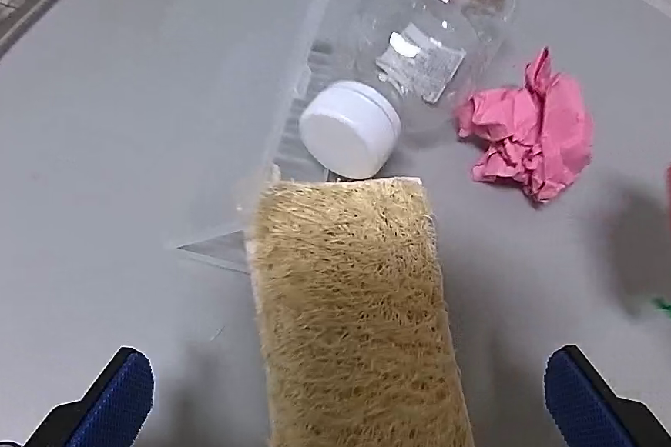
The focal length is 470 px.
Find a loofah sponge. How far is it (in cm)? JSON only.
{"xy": [364, 376], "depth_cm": 12.9}
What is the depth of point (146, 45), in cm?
20.1
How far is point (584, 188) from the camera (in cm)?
20.5
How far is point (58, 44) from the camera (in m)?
0.194
